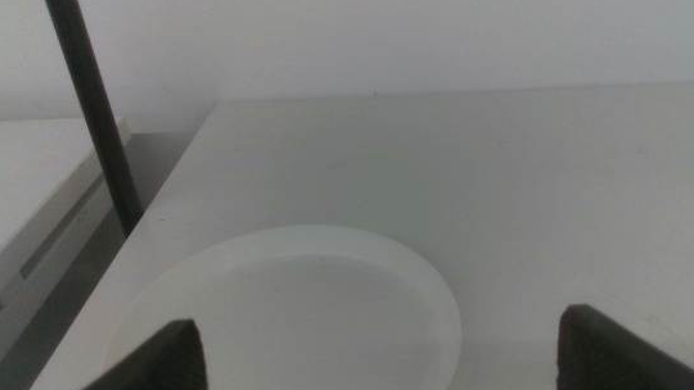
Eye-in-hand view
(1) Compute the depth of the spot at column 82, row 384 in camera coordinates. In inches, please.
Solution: 12.3 inches.
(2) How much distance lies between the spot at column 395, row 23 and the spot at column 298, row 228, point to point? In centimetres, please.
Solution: 28.3 centimetres.
